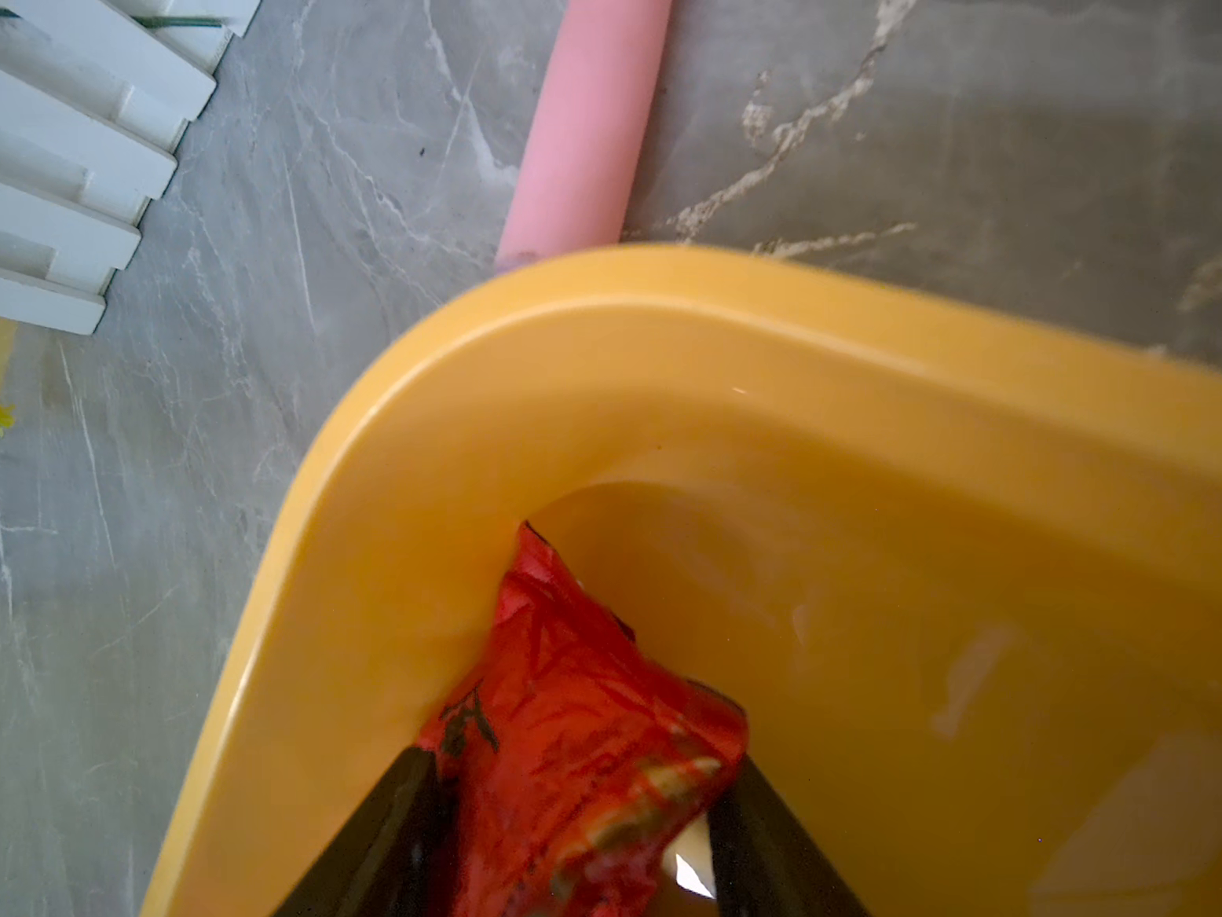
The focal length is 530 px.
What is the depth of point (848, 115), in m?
0.104
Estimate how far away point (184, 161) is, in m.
0.221
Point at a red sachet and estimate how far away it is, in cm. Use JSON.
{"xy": [586, 751], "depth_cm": 7.9}
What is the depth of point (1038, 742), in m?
0.081
